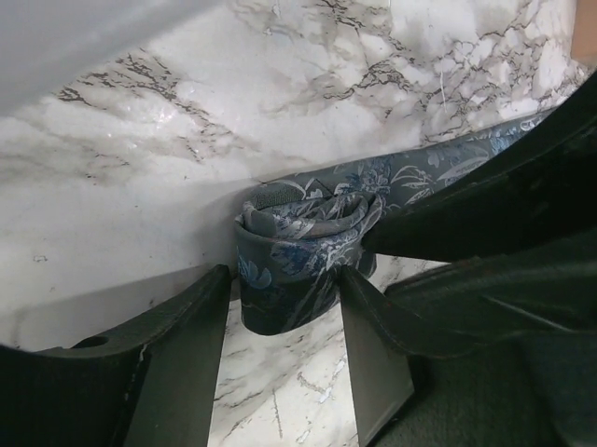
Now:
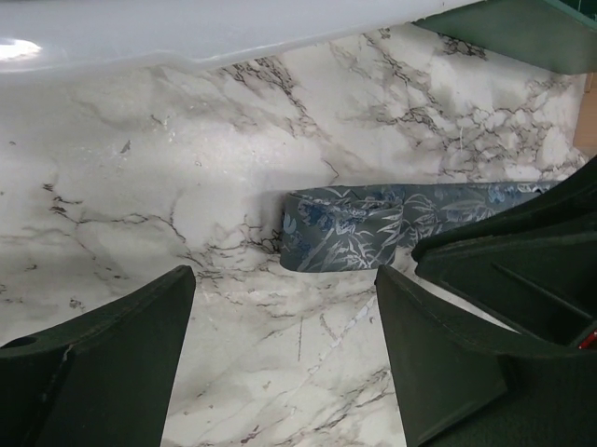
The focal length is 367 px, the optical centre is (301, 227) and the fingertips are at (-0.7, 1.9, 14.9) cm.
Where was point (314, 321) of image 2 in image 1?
[291, 385]
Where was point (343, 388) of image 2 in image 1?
[345, 437]
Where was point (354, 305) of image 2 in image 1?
[340, 344]
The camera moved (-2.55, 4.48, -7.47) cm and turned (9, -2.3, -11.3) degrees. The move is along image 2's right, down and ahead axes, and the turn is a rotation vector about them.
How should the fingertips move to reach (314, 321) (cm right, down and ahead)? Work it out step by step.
In image 1: (291, 385)
Lens distortion: small
With the camera's turn undone = (291, 385) rotated by (-9, 2.3, 11.3) degrees = (266, 454)
Shift in y = 454 - 321 = 133 px
Pixels from centre = 454 - 227 = 227 px
Depth = (focal length × move down - pixels from centre × move ahead) / shift = (367 × 4.48 - 227 × (-7.47)) / 133 = (1644.16 - (-1695.69)) / 133 = 3339.85 / 133 = 25.1 cm
Right of the camera = (x - centre x) × depth / focal length = (314 - 301) × 25.1 / 367 = 0.9 cm
Down from the camera = (y - centre y) × depth / focal length = (321 - 227) × 25.1 / 367 = 6.4 cm
Offset = (right, down, depth) - fingertips = (0.9, 6.4, 25.1) - (-0.7, 1.9, 14.9) = (1.6, 4.5, 10.2) cm
Is that point where the fingertips would close? no
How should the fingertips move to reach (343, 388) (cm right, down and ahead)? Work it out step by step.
In image 1: (345, 437)
Lens distortion: small
With the camera's turn undone = (345, 437) rotated by (-9, 2.3, 11.3) degrees = (313, 529)
Shift in y = 529 - 388 = 141 px
Pixels from centre = 529 - 227 = 302 px
Depth = (focal length × move down - pixels from centre × move ahead) / shift = (367 × 4.48 - 302 × (-7.47)) / 141 = (1644.16 - (-2255.94)) / 141 = 3900.1 / 141 = 27.7 cm
Right of the camera ≈ 3.2 cm
Down from the camera ≈ 12.3 cm
Offset = (right, down, depth) - fingertips = (3.2, 12.3, 27.7) - (-0.7, 1.9, 14.9) = (3.9, 10.4, 12.8) cm
Is that point where the fingertips would close? no
